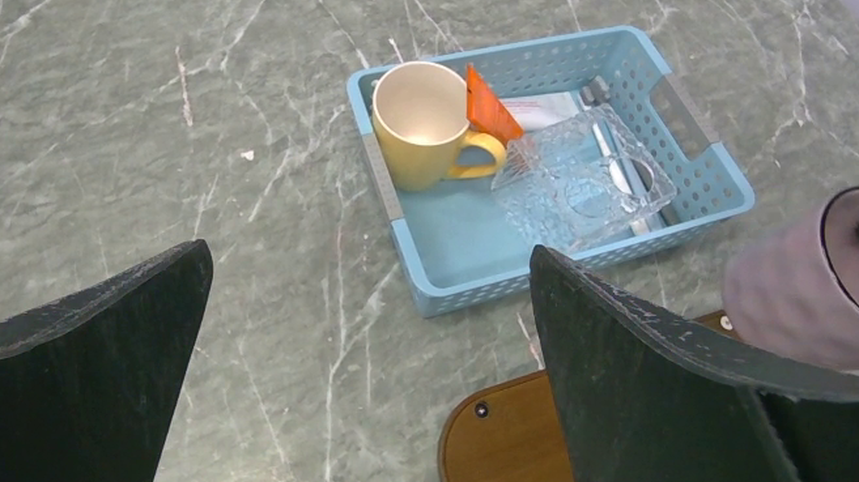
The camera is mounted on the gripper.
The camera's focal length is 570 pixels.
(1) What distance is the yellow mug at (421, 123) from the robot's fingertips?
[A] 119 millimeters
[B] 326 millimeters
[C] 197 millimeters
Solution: [B] 326 millimeters
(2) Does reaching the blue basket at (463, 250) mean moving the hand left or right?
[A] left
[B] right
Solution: [B] right
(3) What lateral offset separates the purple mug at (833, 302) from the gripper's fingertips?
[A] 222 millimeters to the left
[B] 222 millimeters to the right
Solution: [B] 222 millimeters to the right
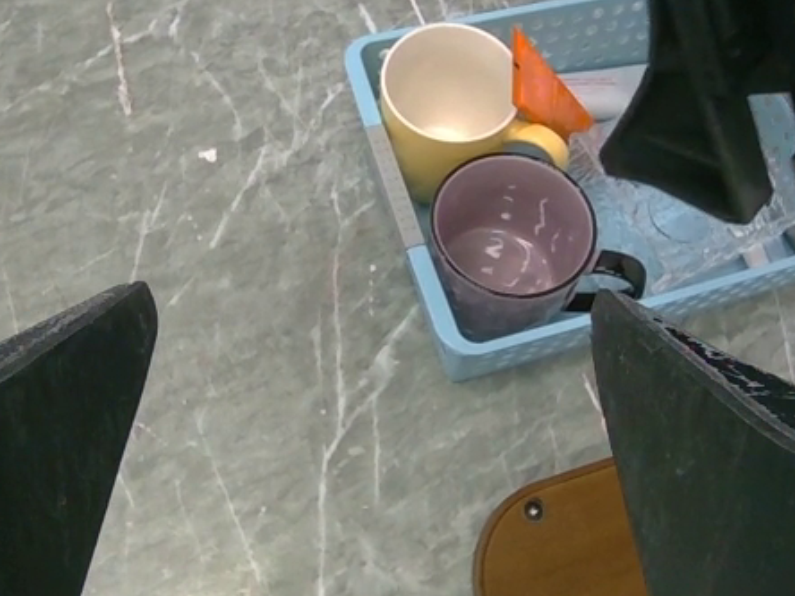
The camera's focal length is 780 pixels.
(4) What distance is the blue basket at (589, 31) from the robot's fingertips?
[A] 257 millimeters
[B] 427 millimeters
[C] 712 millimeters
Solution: [B] 427 millimeters
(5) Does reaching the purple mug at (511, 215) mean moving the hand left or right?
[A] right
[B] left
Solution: [A] right
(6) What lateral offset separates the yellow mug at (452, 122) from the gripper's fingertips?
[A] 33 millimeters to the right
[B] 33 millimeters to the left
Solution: [A] 33 millimeters to the right
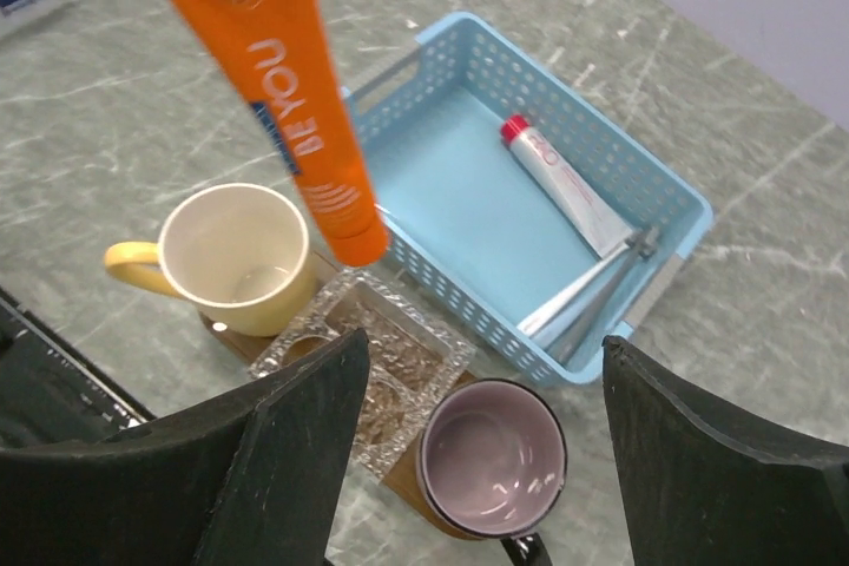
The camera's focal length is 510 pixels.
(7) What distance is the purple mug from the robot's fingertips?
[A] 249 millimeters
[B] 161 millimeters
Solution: [A] 249 millimeters
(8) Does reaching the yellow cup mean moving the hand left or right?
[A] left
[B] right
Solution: [A] left
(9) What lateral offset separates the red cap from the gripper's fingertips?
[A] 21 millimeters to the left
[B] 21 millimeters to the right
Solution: [B] 21 millimeters to the right
